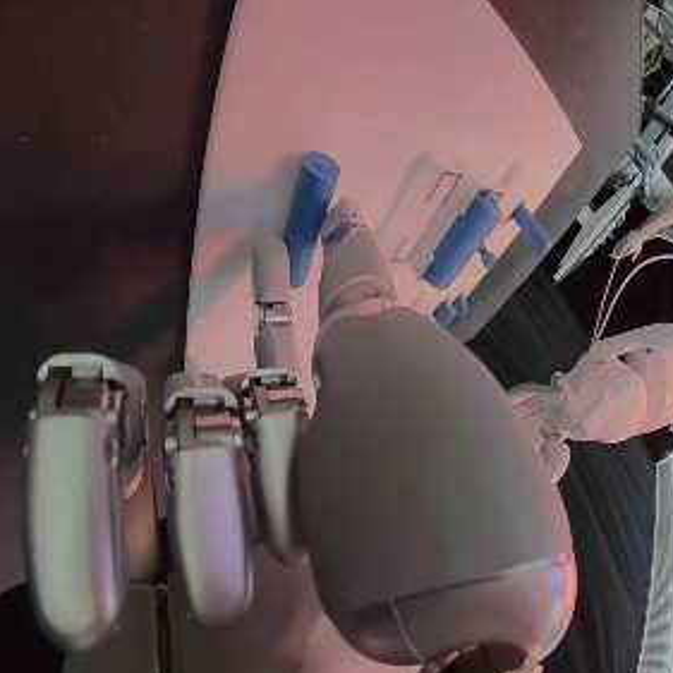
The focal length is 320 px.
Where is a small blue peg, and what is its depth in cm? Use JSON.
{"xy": [310, 214], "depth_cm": 11.9}
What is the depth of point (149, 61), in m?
0.063
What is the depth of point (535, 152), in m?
0.219
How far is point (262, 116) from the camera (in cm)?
9.1
